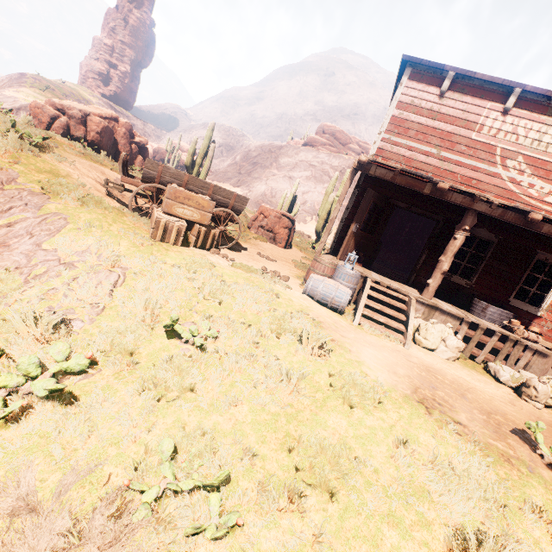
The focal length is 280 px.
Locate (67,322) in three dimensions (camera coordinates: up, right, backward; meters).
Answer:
(-0.59, -2.66, -3.53)

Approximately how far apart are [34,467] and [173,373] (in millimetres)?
1297

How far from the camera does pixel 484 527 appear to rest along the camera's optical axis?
2652 millimetres

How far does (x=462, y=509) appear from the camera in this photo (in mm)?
2680

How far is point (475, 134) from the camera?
8062mm

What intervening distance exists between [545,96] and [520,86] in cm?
75

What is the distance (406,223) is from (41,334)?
16815 mm

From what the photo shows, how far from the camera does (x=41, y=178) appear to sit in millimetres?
5762

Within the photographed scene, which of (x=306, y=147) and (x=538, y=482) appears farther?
(x=306, y=147)

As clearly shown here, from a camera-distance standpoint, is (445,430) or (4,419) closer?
(4,419)

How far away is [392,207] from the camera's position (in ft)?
28.9

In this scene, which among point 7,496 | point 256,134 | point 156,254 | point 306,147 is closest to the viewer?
point 7,496

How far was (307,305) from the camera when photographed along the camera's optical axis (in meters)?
5.74

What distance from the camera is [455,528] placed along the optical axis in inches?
97.3

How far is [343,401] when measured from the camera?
3467mm

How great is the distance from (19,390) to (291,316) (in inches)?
141

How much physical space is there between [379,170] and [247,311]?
16.6 ft

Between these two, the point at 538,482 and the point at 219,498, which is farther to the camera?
the point at 538,482

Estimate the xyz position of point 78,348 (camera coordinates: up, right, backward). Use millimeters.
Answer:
(-874, -2364, -3311)

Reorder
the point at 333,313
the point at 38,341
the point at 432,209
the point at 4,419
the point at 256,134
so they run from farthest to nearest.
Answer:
the point at 256,134
the point at 432,209
the point at 333,313
the point at 38,341
the point at 4,419

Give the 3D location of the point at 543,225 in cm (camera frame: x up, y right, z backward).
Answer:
(114, 604, -623)

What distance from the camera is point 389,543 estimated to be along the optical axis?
2.33m

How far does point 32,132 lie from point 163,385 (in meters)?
9.10
